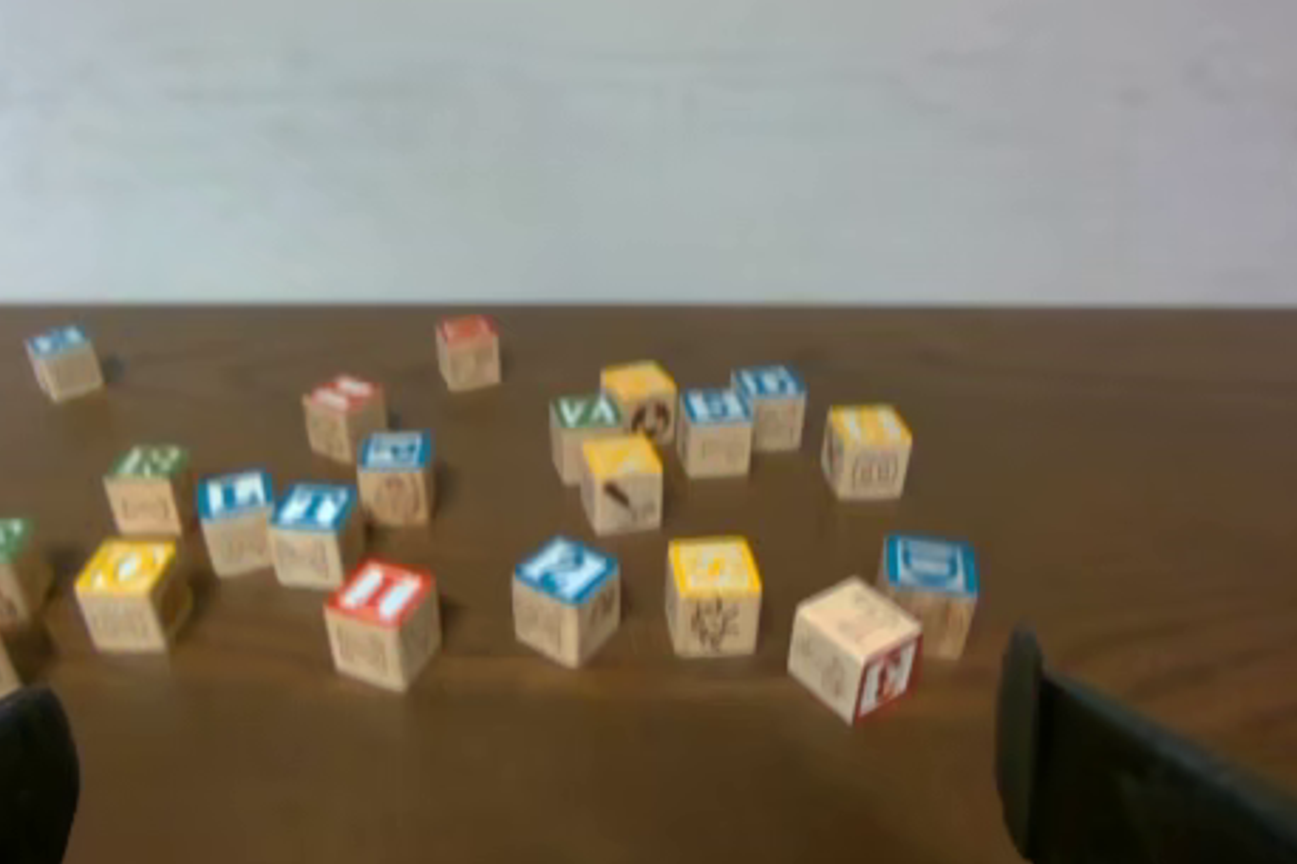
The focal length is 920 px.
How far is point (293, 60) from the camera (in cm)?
55.5
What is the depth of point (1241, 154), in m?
0.536
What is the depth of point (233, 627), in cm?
35.5
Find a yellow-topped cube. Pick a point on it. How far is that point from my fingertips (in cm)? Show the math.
Where the fingertips would meet: at (527, 772), depth ≈ 9.5 cm
Yellow-topped cube: at (624, 480), depth ≈ 38.3 cm
Forward = object depth − fingertip depth = 38.3 − 9.5 = 28.8 cm
Right of the fingertips ≈ 4.0 cm
Down from the fingertips ≈ -1.6 cm
Distance = √(forward² + right² + down²) = √(28.8² + 4.0² + (-1.6)²) = 29.1 cm
